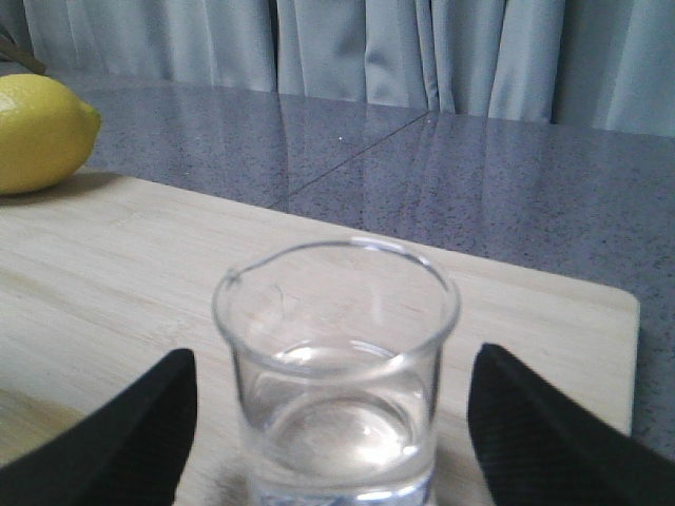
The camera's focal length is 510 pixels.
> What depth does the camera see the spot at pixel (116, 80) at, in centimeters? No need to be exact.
Somewhere near 73 cm.
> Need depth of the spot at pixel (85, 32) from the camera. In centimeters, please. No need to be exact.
77 cm, roughly.
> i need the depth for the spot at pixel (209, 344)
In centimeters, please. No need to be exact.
18 cm.
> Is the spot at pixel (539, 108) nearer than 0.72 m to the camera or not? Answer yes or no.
yes
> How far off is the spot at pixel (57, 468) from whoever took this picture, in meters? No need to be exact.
The camera is 0.07 m from the spot at pixel (57, 468).
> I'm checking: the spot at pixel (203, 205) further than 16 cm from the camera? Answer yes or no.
yes
